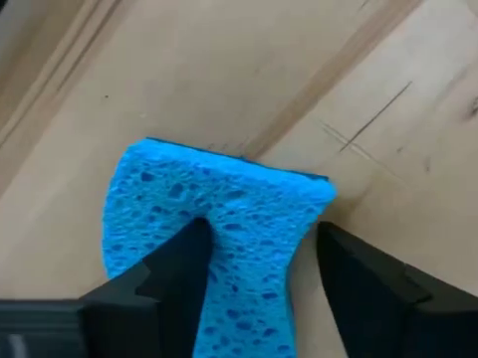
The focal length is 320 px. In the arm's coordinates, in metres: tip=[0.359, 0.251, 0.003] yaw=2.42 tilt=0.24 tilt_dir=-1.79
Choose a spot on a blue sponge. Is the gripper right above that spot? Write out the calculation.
Blue sponge: pixel (213, 244)
Where the gripper would land: (270, 238)
Error right in the picture ≈ -0.016 m
Error up in the picture ≈ 0.003 m
Picture right, in the arm's axes = (cos(yaw), sin(yaw)) = (cos(2.42), sin(2.42)) = (-0.751, 0.661)
Picture up, in the arm's axes = (-sin(yaw), cos(yaw)) = (-0.661, -0.751)
Move = error right · picture right + error up · picture up = -0.016 · (-0.751, 0.661) + 0.003 · (-0.661, -0.751) = (0.010, -0.013) m
Goal = tip + move = (0.359, 0.251) + (0.010, -0.013) = (0.369, 0.238) m
Distance to move = √(0.010² + (-0.013)²) = 0.016 m
Lined up (within 0.02 m)? 0.016 < 0.02, so yes
